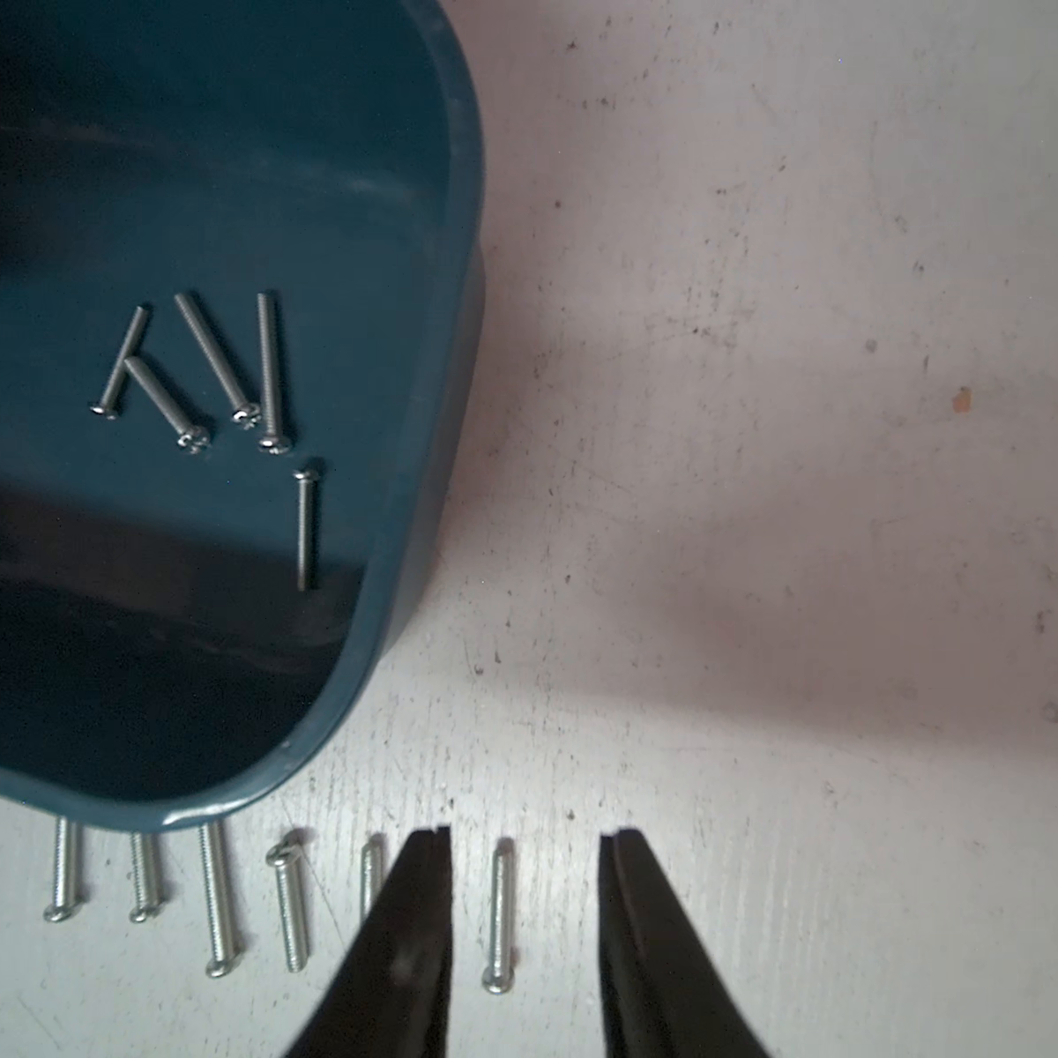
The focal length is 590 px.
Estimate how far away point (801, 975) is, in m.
0.160
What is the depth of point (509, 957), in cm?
16.7
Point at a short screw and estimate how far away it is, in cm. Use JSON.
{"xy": [286, 857], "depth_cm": 17.0}
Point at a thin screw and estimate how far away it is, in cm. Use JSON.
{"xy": [244, 413], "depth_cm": 17.1}
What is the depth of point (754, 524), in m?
0.162
